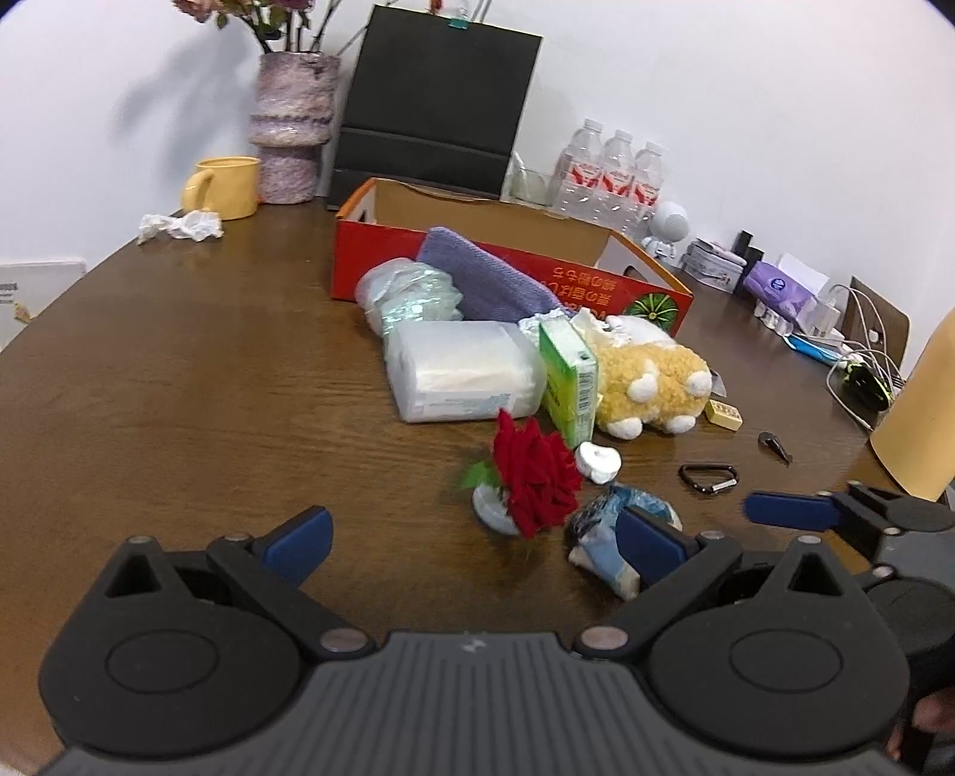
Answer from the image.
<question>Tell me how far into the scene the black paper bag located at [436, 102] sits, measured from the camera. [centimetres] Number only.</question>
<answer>53.1</answer>
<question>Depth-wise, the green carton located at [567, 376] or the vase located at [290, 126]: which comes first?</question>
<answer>green carton</answer>
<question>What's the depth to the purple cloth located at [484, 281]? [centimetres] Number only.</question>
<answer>31.3</answer>
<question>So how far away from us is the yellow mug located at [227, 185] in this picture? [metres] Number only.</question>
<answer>0.465</answer>
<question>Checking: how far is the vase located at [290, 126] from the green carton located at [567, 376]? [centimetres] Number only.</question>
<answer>55.9</answer>
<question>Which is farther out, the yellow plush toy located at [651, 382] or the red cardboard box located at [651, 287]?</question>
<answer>red cardboard box</answer>
